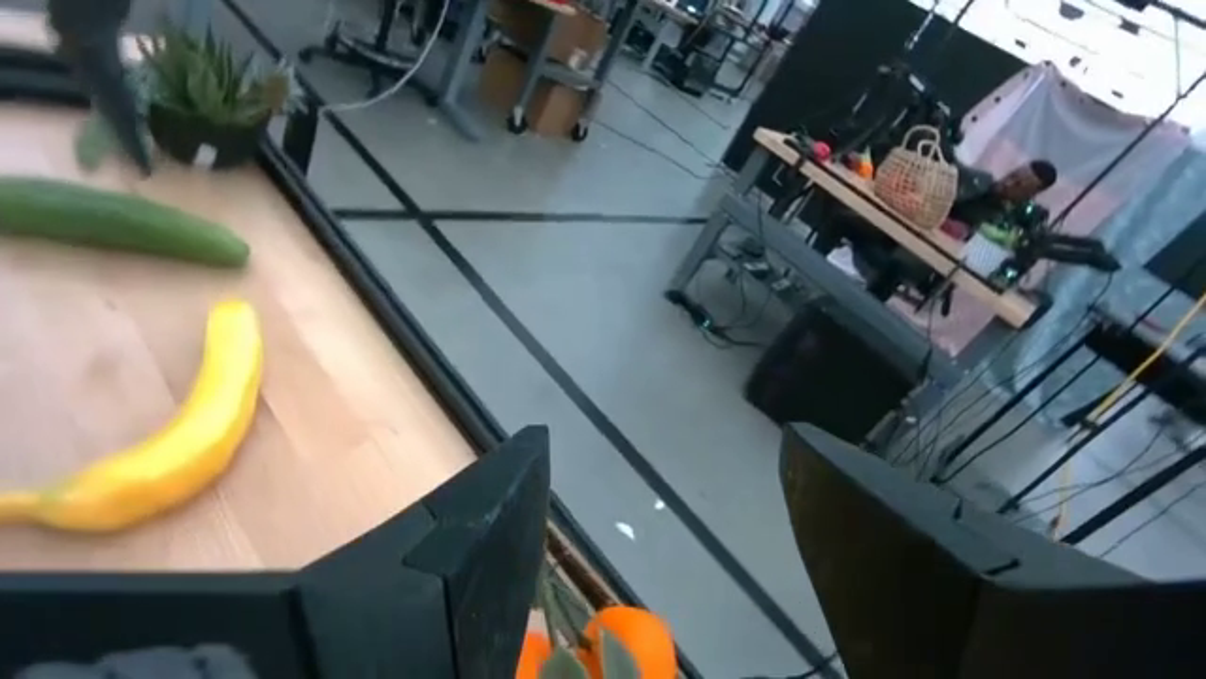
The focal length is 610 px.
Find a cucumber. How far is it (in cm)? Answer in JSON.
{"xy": [115, 219], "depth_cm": 41.7}
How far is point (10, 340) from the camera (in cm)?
34.6
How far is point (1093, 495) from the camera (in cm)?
267.4
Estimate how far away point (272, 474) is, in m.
0.361
